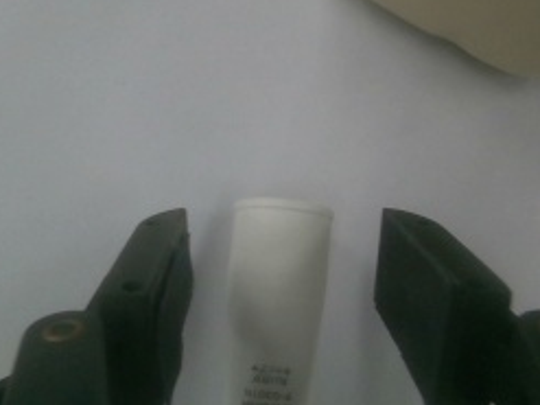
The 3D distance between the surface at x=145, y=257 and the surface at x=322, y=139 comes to 7 cm.
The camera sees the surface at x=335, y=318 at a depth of 13 cm.
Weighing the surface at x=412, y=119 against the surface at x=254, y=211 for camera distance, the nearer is the surface at x=254, y=211.
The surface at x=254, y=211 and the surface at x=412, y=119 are 6 cm apart.
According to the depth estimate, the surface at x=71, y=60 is 14 cm from the camera.
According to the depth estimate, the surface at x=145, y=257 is 8 cm from the camera.
